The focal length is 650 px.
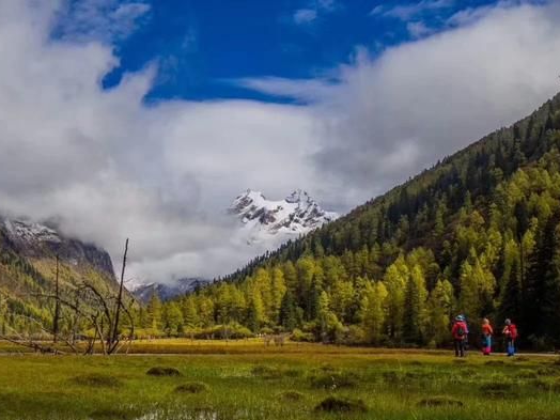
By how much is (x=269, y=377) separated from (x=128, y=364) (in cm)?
1368

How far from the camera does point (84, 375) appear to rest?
28.5m

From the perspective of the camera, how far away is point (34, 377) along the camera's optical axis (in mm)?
29987

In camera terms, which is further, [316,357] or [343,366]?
[316,357]

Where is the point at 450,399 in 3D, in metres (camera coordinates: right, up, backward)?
(5.45, -6.05, -20.69)

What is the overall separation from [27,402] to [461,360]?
38121 mm

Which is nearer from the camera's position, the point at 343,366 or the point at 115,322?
the point at 343,366

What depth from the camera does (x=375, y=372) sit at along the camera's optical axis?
3796 cm

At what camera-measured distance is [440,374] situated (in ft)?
118

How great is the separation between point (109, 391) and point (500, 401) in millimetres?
14101

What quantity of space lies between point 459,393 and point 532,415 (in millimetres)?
7809

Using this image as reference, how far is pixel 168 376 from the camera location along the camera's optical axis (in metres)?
33.9

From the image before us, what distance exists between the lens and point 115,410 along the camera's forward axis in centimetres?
1866

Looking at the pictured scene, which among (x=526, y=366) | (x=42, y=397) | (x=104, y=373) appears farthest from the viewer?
(x=526, y=366)

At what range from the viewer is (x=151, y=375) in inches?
1324

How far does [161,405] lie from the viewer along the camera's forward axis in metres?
20.3

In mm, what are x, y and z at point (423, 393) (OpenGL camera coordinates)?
(5476, -7003, -24647)

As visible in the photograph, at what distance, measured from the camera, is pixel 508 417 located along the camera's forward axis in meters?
16.5

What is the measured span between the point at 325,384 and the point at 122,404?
11256 millimetres

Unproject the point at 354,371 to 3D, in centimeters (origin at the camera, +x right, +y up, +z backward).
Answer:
(439, -954, -3824)

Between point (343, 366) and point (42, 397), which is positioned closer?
point (42, 397)

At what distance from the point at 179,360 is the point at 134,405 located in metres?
33.1

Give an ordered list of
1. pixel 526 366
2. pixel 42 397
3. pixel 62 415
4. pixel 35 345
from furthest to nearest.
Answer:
pixel 35 345 > pixel 526 366 > pixel 42 397 > pixel 62 415
